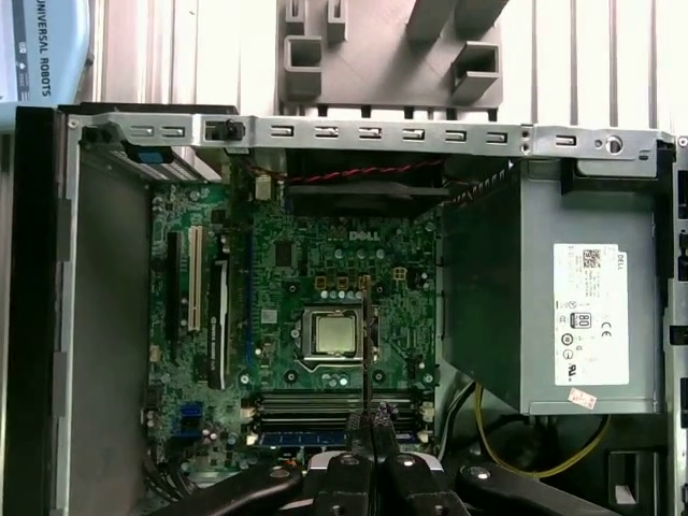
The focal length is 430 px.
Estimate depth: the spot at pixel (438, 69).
Maybe 38.8 cm.
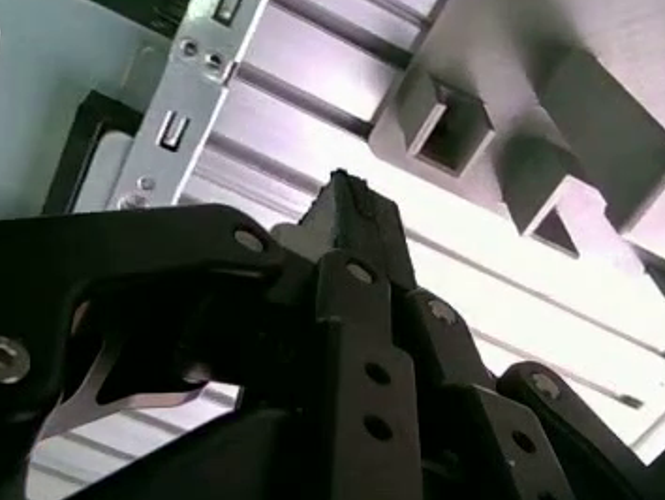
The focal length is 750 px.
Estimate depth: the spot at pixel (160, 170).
Maybe 20.3 cm.
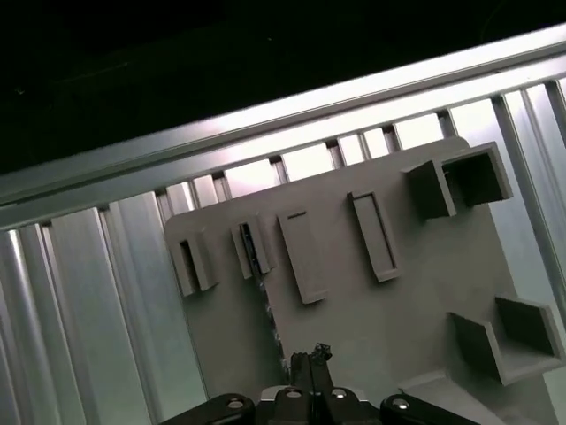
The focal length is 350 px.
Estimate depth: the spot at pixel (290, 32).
Maybe 102.8 cm.
